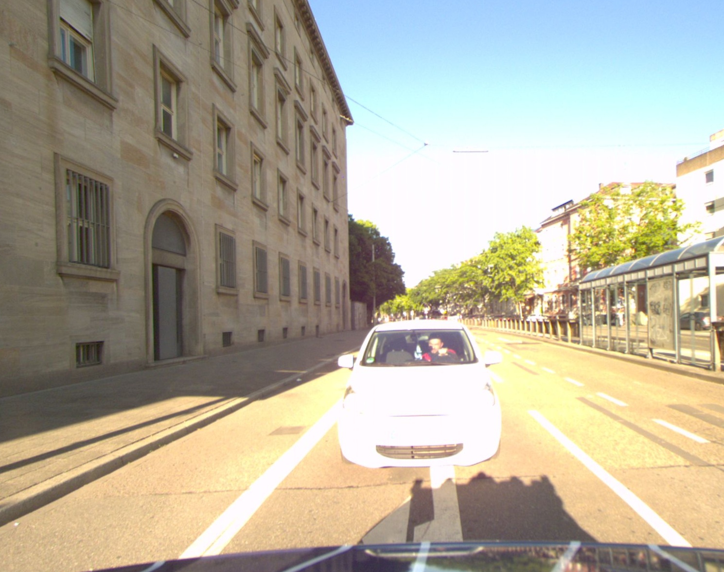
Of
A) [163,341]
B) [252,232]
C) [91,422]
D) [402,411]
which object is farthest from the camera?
[252,232]

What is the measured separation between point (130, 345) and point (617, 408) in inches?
441

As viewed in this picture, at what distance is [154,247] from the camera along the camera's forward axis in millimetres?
13540

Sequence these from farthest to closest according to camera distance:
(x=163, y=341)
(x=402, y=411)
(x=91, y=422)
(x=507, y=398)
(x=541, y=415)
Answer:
(x=163, y=341) → (x=507, y=398) → (x=91, y=422) → (x=541, y=415) → (x=402, y=411)

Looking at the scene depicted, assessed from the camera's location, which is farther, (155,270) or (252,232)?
(252,232)

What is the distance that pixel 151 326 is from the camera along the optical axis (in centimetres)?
1278

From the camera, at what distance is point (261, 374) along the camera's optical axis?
12.6m

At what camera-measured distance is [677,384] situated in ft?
27.2

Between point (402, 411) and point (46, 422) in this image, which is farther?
point (46, 422)

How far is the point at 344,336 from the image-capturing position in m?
31.8

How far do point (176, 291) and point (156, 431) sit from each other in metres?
8.76

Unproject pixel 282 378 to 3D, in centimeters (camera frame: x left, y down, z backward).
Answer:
(201, 248, -1201)

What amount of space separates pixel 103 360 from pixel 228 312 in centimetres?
643

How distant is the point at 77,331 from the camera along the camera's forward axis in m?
10.3

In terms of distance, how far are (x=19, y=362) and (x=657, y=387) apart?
1228cm

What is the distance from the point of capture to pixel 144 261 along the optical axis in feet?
41.4

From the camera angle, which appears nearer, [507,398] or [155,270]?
[507,398]

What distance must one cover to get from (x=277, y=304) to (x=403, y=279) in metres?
49.2

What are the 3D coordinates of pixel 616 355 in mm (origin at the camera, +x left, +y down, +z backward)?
(-8321, 2235, -13223)

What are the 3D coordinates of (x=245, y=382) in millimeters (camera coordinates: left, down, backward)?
(2761, 2401, -11249)

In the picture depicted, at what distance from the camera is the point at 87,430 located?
22.6 ft

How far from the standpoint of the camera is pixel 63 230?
10.3 m

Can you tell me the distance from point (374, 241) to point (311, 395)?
51350 mm
